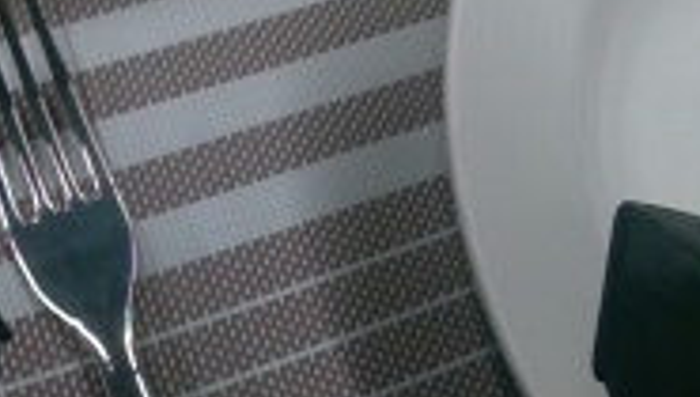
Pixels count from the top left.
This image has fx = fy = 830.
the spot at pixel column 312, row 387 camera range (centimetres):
16
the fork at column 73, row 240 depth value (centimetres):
16
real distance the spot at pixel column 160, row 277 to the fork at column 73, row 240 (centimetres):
2
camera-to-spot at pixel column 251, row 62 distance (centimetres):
18
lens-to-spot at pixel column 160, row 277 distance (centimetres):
16
